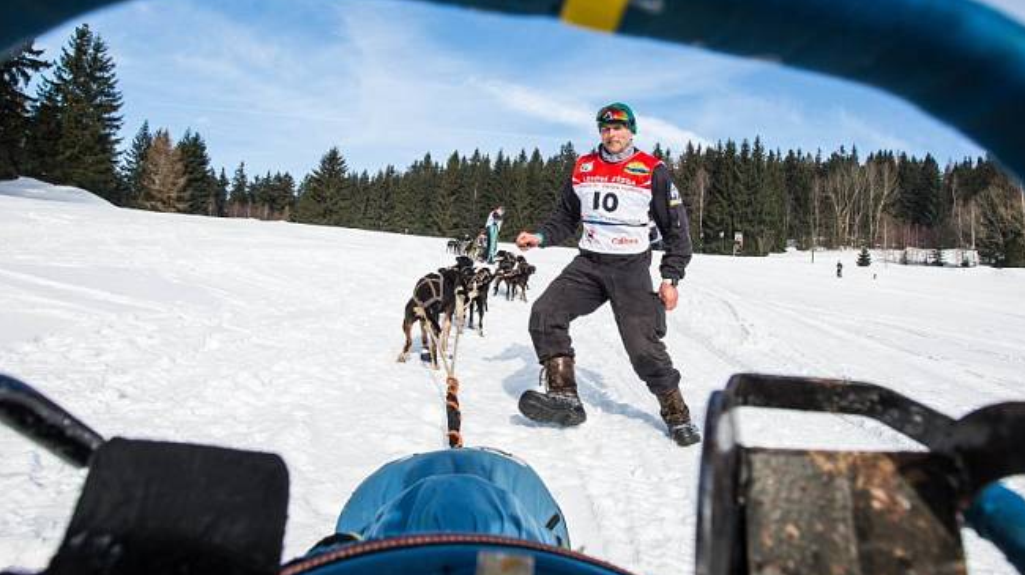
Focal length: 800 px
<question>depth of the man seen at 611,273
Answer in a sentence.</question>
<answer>The distance from the camera to the man seen at 611,273 is 384.6 cm.</answer>
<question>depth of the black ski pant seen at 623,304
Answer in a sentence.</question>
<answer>The depth of the black ski pant seen at 623,304 is 378.0 cm.</answer>
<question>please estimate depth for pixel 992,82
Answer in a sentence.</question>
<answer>Pixel 992,82 sits 111.0 cm from the camera.</answer>
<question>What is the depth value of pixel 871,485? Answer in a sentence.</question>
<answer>Pixel 871,485 lies at roughly 128.2 cm from the camera.</answer>
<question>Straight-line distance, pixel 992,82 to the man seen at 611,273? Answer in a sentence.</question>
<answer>In the real scene, pixel 992,82 and the man seen at 611,273 are separated by 276.5 cm, point to point.</answer>
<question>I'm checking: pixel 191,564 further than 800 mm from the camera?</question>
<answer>Yes</answer>
